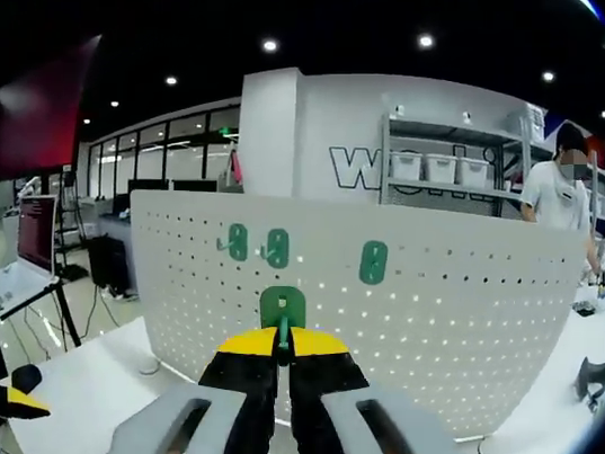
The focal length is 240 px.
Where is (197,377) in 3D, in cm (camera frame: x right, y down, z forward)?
(-19.1, 29.0, 35.4)

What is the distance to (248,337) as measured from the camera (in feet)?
0.300

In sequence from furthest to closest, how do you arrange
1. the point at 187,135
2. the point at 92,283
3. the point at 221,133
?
1. the point at 187,135
2. the point at 221,133
3. the point at 92,283

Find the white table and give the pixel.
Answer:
(105,390)

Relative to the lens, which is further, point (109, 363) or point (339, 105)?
point (339, 105)

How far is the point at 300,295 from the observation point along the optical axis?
126mm

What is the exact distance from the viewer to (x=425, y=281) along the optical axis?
214 mm

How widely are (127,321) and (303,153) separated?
253.4cm

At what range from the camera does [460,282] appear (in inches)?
7.94

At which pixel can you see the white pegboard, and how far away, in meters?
(460, 322), 0.205 meters

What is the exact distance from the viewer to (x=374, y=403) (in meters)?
0.052

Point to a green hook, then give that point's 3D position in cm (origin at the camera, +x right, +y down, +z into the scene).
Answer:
[282,311], at (-1.1, 4.7, 12.6)

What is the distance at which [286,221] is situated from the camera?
25.1 cm

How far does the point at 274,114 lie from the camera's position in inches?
97.20

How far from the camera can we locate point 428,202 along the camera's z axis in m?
2.350

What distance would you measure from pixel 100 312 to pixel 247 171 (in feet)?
7.232

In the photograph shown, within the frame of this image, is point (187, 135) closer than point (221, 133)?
No

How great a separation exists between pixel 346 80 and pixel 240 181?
1757mm

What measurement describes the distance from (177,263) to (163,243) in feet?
0.128

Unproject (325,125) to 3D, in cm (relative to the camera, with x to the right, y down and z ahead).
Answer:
(27.6, -116.8, 257.8)
